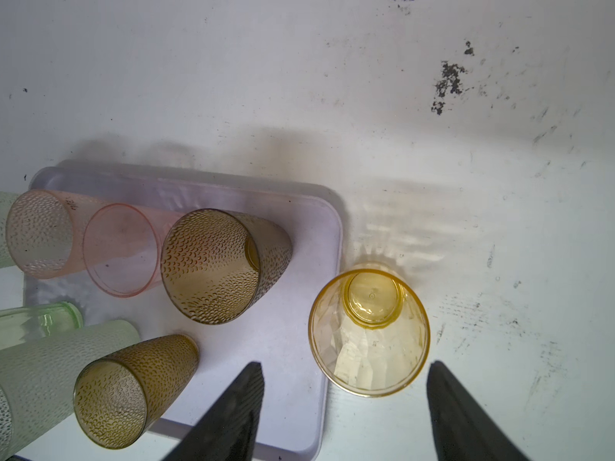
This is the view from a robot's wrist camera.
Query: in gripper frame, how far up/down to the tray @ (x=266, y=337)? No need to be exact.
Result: 14 cm down
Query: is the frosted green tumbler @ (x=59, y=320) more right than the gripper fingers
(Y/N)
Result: N
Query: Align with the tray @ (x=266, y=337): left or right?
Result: left
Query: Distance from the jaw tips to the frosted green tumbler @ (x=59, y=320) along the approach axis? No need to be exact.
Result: about 16 cm
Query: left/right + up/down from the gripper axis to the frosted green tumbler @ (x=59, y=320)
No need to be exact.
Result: 32 cm to the left, 13 cm down
